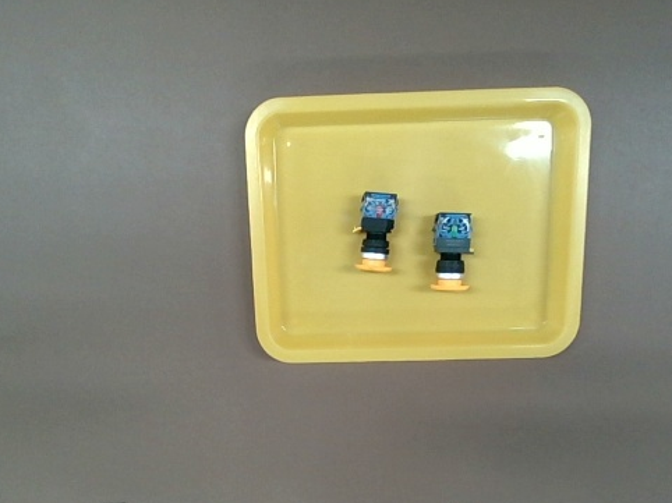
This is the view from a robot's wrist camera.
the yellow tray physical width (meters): 0.331
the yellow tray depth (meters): 0.546
